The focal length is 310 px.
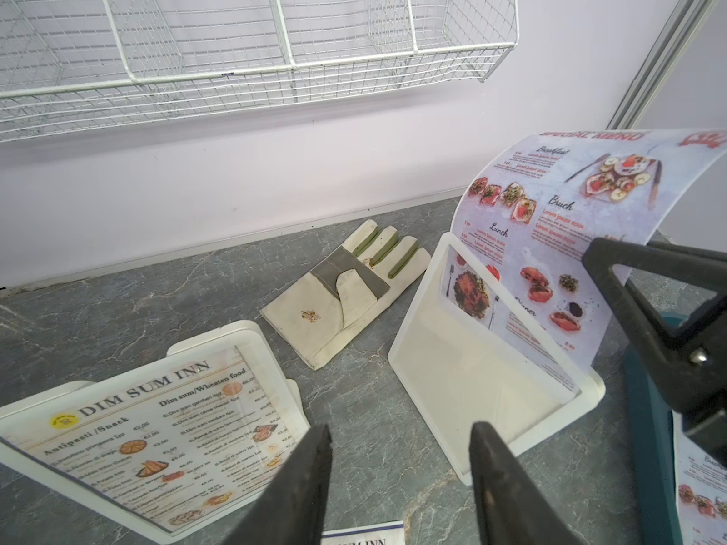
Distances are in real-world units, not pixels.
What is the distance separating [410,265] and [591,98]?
49.7cm

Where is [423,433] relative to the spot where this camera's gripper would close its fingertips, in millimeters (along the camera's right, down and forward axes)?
(66, 137, 279)

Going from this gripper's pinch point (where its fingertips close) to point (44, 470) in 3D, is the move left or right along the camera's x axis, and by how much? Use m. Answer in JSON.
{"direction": "left", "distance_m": 0.226}

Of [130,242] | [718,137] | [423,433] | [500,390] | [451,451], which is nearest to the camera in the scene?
[718,137]

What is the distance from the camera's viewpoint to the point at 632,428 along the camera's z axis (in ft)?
1.146

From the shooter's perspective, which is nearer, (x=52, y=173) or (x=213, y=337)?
(x=213, y=337)

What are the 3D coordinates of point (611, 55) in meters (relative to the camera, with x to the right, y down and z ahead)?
(0.456, -0.374, 0.513)

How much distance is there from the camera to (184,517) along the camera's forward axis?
31.9cm

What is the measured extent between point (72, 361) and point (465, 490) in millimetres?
536

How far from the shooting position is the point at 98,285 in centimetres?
53.1

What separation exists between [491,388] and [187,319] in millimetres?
436

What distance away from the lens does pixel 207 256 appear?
1.816ft

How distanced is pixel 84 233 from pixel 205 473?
431 millimetres

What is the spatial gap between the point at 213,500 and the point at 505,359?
0.311m

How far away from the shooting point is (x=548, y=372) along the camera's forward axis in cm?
20.8

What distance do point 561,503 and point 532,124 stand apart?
1.939 ft

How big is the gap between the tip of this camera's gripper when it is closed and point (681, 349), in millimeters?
129

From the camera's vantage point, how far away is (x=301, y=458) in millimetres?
79

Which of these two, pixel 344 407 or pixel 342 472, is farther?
pixel 344 407

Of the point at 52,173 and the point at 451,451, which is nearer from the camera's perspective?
the point at 451,451

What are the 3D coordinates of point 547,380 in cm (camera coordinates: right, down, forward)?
(13.6, 7.4, 21.2)

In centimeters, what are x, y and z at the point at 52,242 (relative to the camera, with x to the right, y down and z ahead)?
(-47.3, -4.4, 52.3)

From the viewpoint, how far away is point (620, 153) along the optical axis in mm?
170

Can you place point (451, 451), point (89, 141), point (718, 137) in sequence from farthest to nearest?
point (89, 141) > point (451, 451) > point (718, 137)

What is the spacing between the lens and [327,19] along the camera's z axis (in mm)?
395

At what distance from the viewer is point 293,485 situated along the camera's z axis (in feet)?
0.232

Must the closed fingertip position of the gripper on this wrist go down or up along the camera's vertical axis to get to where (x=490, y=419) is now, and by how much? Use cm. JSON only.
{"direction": "down", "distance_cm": 7.9}
